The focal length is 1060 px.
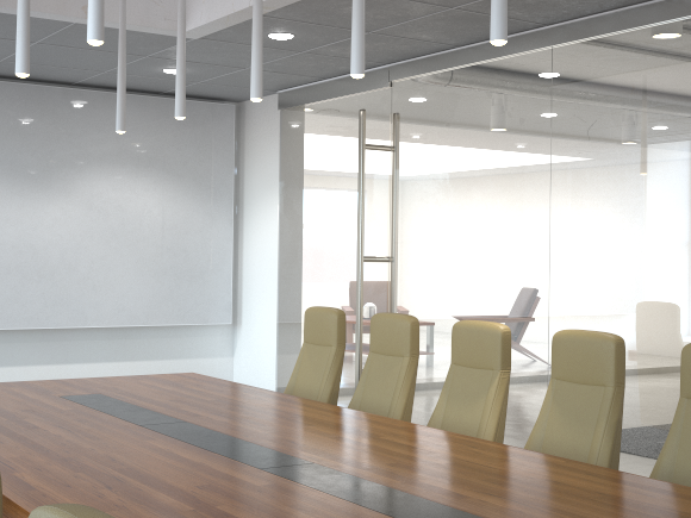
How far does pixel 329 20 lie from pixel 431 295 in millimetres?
2580

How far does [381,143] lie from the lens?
31.8 feet

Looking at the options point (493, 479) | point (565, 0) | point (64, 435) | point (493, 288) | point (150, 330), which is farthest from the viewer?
point (150, 330)

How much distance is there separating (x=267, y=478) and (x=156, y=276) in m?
7.46

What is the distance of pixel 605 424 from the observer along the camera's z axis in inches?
200

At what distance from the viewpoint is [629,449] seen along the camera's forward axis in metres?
7.29

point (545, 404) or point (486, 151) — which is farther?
point (486, 151)

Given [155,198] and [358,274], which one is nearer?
[358,274]

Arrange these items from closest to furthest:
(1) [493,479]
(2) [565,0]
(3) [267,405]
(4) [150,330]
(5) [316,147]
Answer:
(1) [493,479]
(3) [267,405]
(2) [565,0]
(5) [316,147]
(4) [150,330]

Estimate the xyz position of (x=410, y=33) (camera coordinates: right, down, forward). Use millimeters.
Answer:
(507, -1761, 8252)

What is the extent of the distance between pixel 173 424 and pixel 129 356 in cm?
623

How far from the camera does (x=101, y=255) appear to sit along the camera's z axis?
10967mm

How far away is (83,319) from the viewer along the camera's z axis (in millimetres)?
10862

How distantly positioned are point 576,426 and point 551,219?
295cm

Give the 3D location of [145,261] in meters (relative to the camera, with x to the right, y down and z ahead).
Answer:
(-2.13, 0.03, 11.24)

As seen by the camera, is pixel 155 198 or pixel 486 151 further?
pixel 155 198

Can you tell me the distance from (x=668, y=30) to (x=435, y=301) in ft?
10.1

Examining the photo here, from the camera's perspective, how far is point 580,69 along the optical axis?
25.2ft

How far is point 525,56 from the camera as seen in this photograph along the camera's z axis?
816 cm

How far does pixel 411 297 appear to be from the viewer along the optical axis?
931 centimetres

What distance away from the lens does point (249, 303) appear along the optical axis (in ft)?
38.7

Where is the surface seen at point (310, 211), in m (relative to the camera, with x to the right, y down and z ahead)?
(-0.36, -0.48, 10.70)

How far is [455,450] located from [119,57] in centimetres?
422
